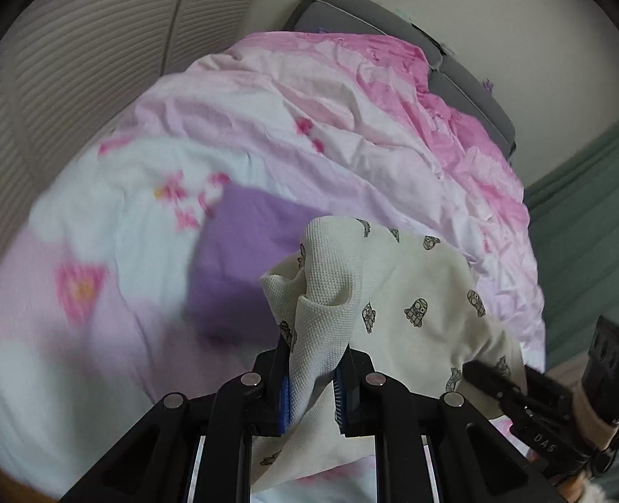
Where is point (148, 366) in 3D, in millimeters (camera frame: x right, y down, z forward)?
(-190, 131, 237)

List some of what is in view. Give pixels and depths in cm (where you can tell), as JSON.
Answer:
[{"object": "folded purple garment", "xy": [241, 262], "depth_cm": 27.8}, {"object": "cream garment", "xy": [399, 283]}, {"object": "green curtain", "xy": [599, 216]}]

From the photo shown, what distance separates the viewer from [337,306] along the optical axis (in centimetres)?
8.9

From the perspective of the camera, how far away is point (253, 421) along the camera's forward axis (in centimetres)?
6.4

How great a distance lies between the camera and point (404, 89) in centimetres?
72.4

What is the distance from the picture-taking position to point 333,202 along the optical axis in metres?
0.47

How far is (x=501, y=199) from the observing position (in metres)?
0.82

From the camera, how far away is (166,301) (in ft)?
0.91

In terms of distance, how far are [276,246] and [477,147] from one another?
3.330 ft

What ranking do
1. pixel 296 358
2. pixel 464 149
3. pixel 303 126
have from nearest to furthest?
pixel 296 358 < pixel 303 126 < pixel 464 149

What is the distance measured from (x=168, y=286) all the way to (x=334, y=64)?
782mm

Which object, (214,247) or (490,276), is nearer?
(214,247)

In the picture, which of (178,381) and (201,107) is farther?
(201,107)

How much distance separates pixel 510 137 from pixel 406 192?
1862 millimetres

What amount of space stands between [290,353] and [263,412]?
1.11 inches

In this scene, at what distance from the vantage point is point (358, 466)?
11.15 inches

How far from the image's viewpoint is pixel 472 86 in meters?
1.28

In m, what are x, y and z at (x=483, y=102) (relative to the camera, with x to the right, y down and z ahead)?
(1.251, -1.108, 1.323)
